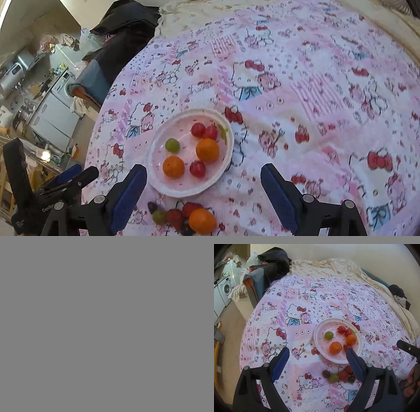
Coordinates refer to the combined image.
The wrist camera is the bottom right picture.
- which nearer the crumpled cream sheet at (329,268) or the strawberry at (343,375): the strawberry
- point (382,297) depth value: 63.0 cm
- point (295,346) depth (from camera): 26.7 cm
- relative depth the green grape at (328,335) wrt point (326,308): -11.2 cm
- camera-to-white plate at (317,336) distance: 28.5 cm
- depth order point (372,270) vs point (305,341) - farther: point (372,270)
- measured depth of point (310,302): 40.6 cm
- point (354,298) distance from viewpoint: 51.0 cm
